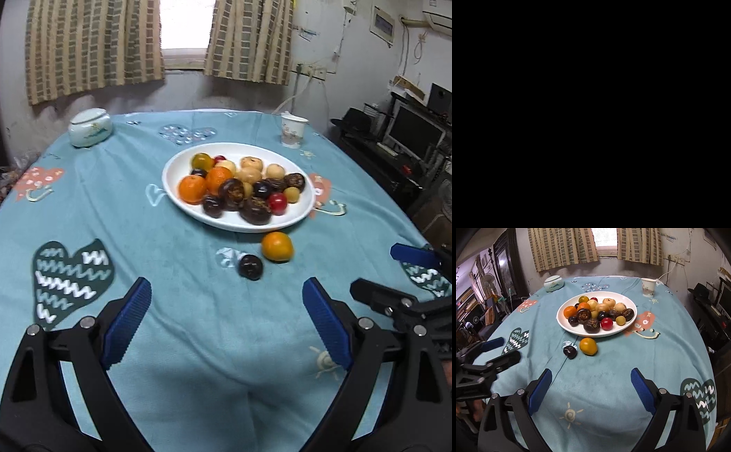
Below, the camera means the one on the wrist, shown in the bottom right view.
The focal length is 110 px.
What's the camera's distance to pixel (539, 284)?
130.0 cm.
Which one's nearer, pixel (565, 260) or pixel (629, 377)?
Pixel (629, 377).
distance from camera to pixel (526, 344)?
29.5 cm.
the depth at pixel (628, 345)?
24.0 cm.
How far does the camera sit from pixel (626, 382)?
18.7 cm.
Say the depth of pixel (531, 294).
106.9 cm.
